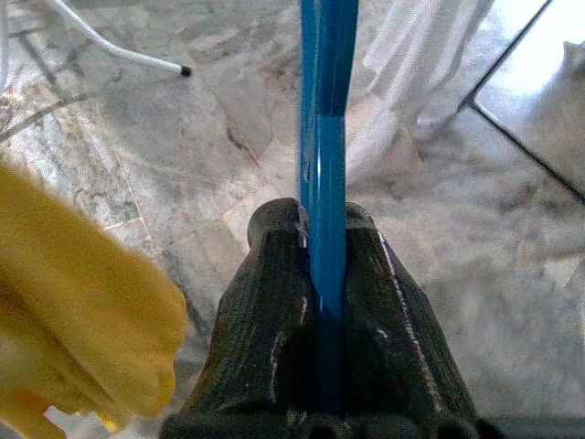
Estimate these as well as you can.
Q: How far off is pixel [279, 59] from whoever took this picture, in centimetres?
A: 115.9 centimetres
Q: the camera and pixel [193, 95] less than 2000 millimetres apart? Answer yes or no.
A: Yes
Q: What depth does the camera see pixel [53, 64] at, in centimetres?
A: 107.3 centimetres
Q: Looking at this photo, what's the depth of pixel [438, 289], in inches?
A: 32.5 inches
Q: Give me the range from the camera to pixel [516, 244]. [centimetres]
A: 90.2 centimetres
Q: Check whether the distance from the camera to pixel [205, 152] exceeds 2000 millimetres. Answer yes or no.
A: No
